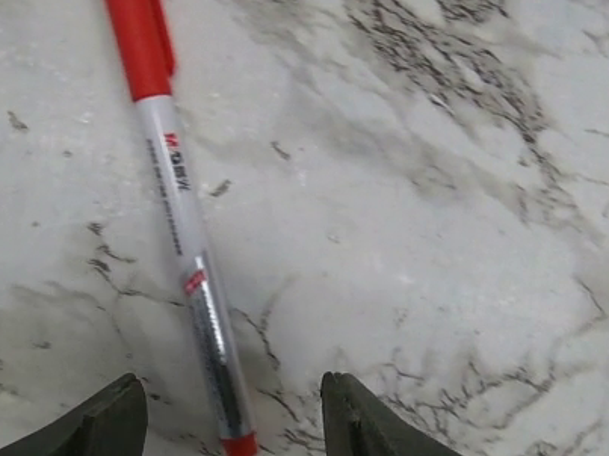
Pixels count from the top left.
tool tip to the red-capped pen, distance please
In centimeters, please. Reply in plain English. Estimated at 9 centimeters.
